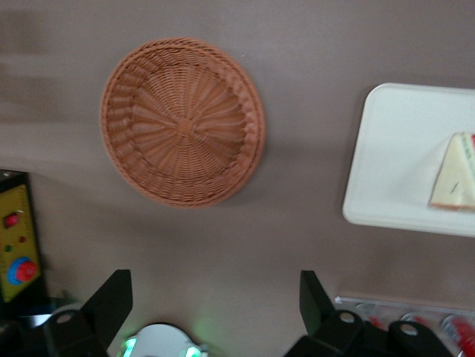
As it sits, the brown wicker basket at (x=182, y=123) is 6.0 centimetres tall.
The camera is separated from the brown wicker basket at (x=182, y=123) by 53.1 centimetres.
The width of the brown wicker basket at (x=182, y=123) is 28.8 centimetres.
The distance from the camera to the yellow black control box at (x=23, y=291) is 63.7 centimetres.
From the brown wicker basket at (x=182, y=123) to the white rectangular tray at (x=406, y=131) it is 40.6 centimetres.
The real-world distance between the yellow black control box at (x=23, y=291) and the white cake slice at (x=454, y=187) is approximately 92.1 centimetres.
